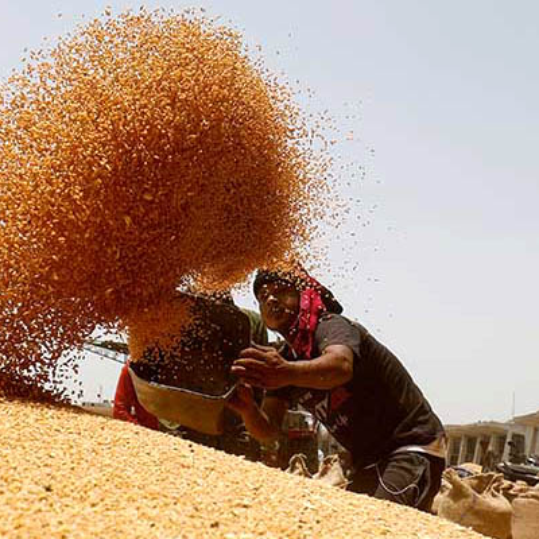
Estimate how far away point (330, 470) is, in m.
4.07
